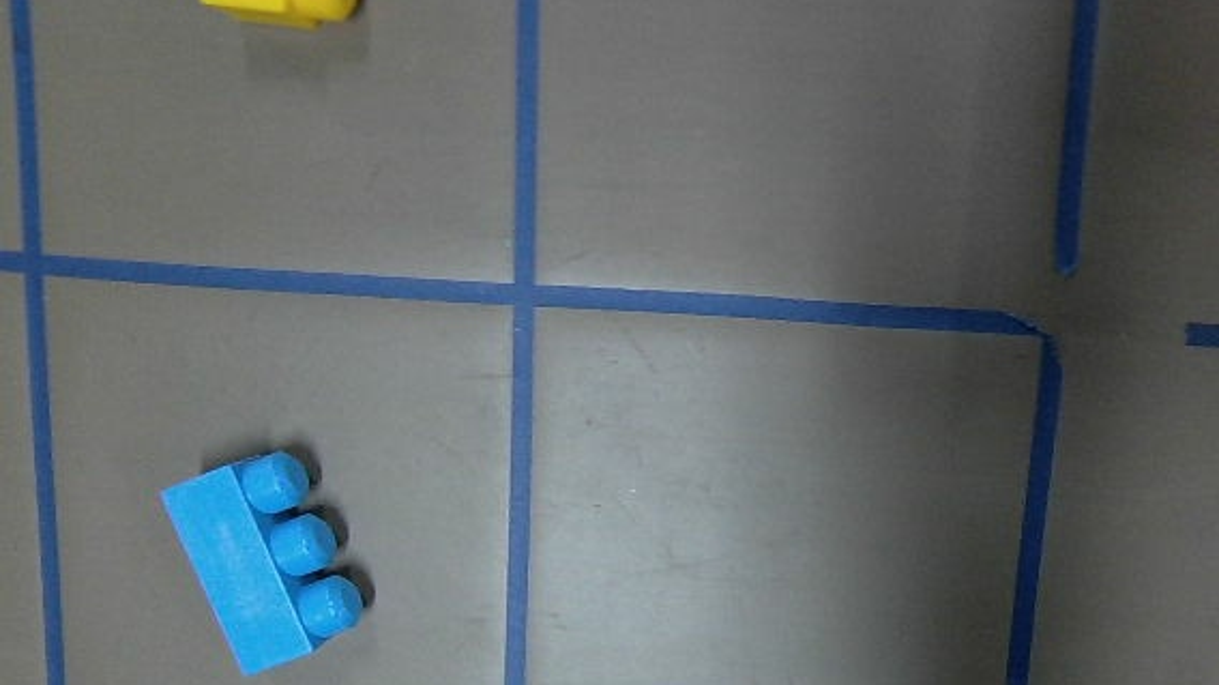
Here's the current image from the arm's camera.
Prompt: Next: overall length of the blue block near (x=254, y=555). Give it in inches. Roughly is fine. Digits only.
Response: 4

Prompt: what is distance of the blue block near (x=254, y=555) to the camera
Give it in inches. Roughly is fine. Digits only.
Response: 18

